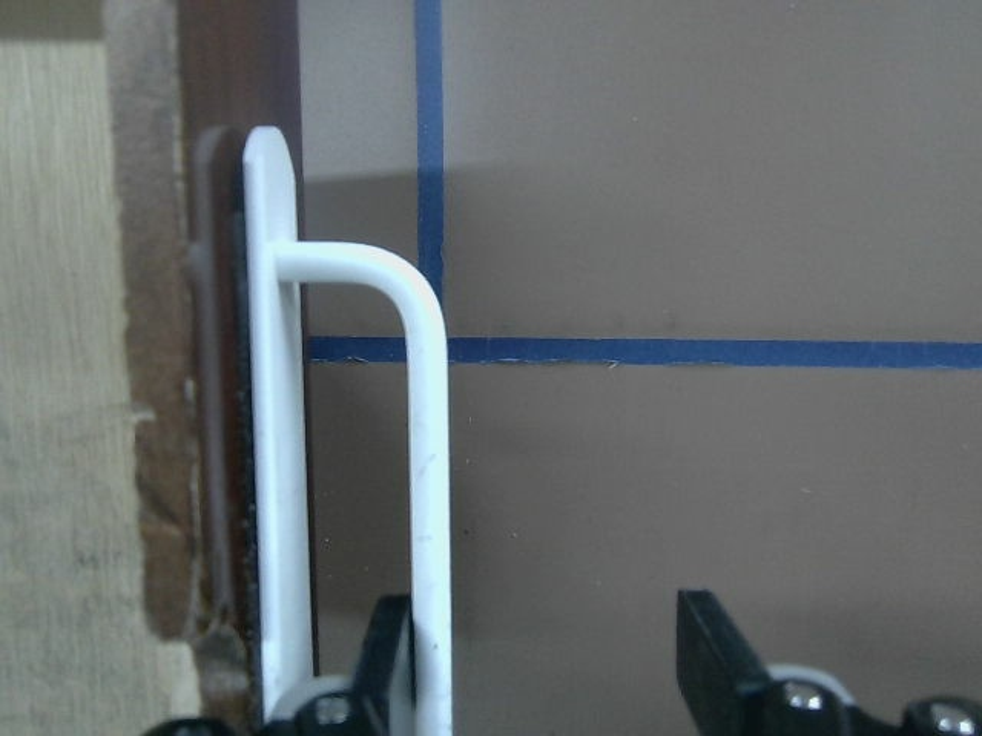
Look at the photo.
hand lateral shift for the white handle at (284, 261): left by 0.054 meters
